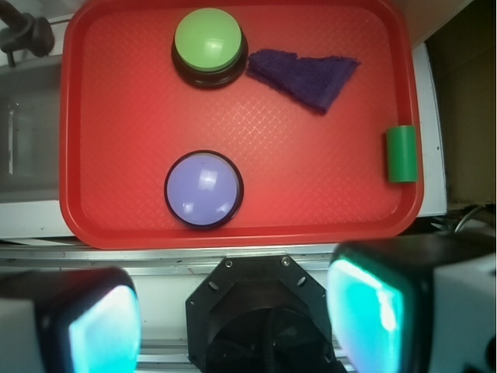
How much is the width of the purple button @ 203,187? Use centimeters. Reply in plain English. Edge to edge, the purple button @ 203,187 spans 7.7 cm.
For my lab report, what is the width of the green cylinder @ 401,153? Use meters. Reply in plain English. The green cylinder @ 401,153 is roughly 0.031 m across.
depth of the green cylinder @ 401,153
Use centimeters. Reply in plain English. The distance from the camera to the green cylinder @ 401,153 is 27.3 cm.
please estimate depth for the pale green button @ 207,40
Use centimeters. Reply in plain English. Relative to the camera, the pale green button @ 207,40 sits at a depth of 26.1 cm.
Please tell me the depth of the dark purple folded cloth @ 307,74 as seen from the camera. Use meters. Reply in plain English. Seen from the camera, the dark purple folded cloth @ 307,74 lies at a depth of 0.281 m.
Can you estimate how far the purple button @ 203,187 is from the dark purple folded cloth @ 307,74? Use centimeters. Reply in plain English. The distance of the dark purple folded cloth @ 307,74 from the purple button @ 203,187 is about 17.1 cm.
